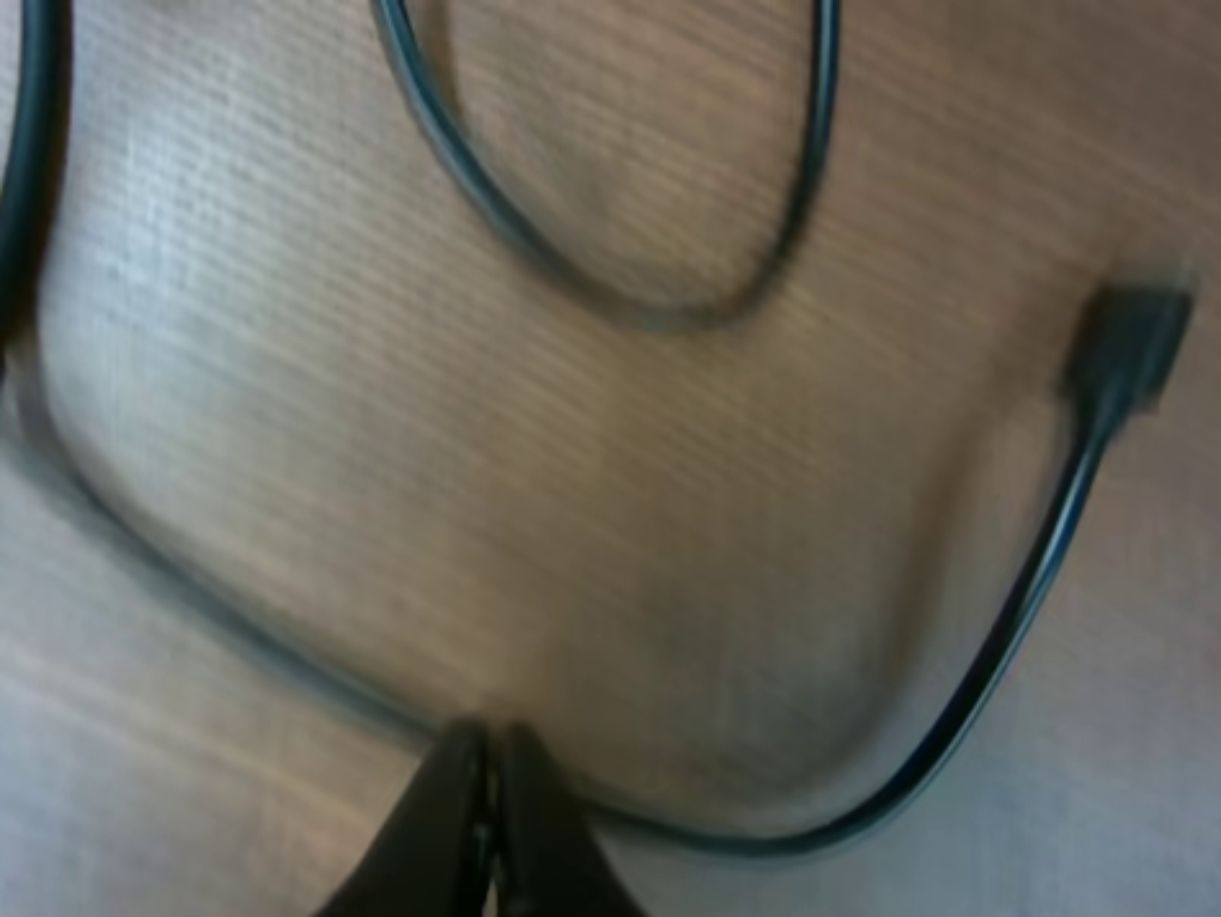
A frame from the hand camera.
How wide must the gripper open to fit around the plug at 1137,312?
The plug at 1137,312: about 0.013 m.
